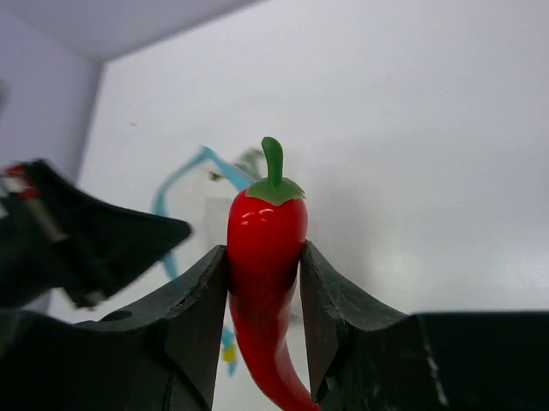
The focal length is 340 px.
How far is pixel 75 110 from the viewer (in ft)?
2.538

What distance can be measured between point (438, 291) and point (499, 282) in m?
0.052

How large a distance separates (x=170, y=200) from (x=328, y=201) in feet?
0.913

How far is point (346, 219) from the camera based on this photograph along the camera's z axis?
0.395 meters

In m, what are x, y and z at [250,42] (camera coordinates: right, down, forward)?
(-0.043, -0.274, 0.557)

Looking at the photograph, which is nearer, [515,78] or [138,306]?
[138,306]

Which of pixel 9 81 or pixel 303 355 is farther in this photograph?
pixel 9 81

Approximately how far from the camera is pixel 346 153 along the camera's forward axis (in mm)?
415

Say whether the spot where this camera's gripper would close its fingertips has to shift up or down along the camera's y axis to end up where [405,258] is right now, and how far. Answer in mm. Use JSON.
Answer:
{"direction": "down", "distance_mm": 33}

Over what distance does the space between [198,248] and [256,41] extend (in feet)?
1.135

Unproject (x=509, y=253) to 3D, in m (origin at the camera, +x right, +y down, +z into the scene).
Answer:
(0.212, 0.041, 0.306)

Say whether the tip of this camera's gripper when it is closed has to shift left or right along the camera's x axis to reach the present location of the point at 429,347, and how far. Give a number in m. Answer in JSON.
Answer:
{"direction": "right", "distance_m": 0.020}

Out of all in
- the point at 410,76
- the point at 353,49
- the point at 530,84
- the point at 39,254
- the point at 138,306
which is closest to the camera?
the point at 138,306

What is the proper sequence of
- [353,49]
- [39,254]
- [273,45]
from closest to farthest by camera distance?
1. [39,254]
2. [353,49]
3. [273,45]

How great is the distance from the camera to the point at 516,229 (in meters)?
0.307

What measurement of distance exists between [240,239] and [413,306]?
272mm

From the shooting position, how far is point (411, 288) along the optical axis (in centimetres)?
34.1

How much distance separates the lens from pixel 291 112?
0.474m

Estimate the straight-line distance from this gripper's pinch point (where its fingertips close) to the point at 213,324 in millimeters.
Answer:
47

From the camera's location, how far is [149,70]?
2.261ft

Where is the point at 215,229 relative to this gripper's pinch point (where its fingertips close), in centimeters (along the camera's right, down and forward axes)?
(-8.2, 1.1, 34.3)

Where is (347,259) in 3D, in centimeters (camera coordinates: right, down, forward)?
(8.1, 5.8, 38.2)

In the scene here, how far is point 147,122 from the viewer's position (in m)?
0.648

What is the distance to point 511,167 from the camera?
0.321 m

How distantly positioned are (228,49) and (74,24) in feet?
1.193

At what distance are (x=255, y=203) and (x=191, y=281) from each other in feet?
0.121

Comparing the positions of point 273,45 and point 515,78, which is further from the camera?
point 273,45
